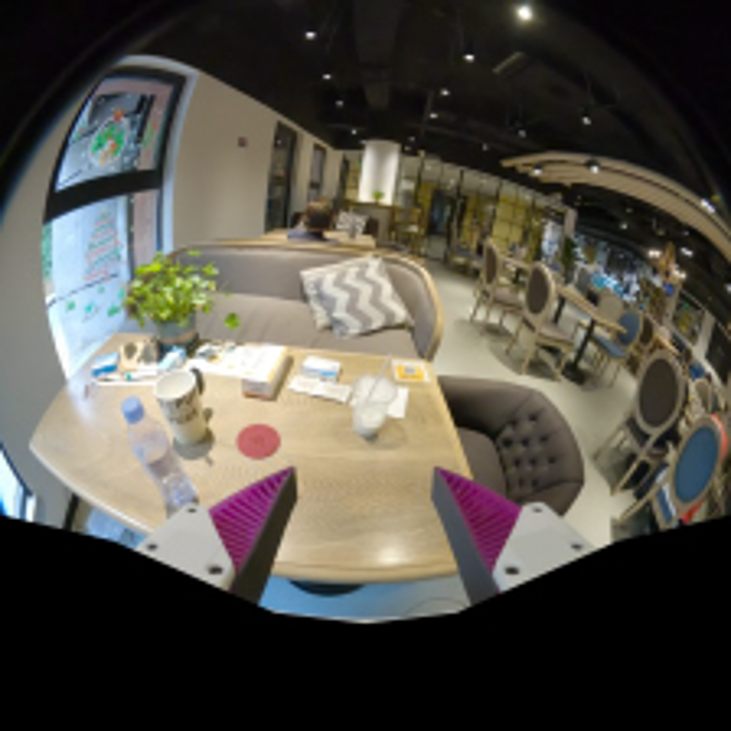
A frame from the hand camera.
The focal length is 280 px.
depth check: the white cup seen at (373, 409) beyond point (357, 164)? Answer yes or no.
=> No
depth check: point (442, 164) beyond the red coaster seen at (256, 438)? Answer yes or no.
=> Yes
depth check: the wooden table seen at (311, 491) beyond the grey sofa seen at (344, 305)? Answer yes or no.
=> No
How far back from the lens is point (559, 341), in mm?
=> I'd say 2103 millimeters.
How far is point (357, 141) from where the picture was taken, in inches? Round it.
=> Estimated at 176 inches.
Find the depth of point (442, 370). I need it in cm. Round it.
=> Roughly 226 centimeters from the viewpoint.
